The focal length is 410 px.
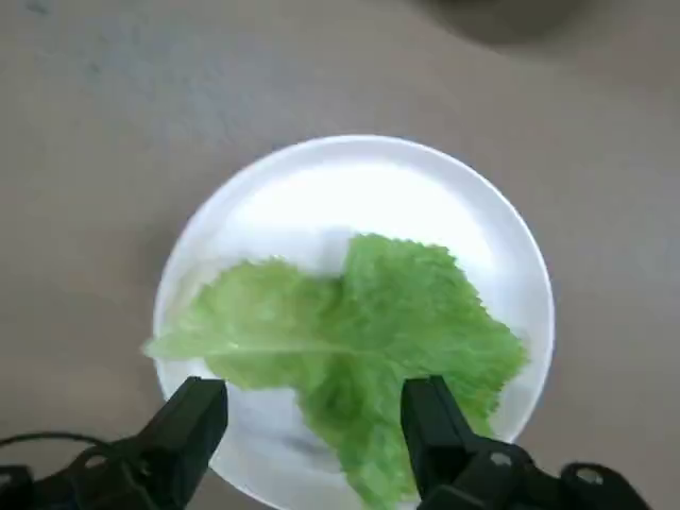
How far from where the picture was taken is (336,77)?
0.190 meters

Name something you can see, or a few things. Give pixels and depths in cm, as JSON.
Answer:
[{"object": "white plate", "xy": [351, 181], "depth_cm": 19.2}, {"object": "green lettuce leaf", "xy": [372, 320], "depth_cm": 19.0}]

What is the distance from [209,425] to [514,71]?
0.200 meters

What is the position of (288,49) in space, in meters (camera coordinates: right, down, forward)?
(-0.025, -0.096, 0.187)

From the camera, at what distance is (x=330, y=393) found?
0.648 ft

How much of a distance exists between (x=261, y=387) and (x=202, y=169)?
0.350ft

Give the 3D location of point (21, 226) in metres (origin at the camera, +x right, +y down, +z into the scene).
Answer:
(-0.149, -0.015, 0.189)

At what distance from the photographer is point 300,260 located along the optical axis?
19.7 centimetres

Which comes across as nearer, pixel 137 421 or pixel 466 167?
pixel 466 167

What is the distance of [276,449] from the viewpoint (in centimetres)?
20.9

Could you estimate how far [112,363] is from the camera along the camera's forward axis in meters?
0.201

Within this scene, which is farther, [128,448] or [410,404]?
[410,404]

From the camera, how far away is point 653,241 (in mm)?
214

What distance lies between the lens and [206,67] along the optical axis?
0.608 feet

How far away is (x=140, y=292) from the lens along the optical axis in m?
0.198

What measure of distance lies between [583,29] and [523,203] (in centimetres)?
8.7

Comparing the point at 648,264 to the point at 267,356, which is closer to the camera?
the point at 267,356

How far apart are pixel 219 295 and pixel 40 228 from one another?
9.1cm
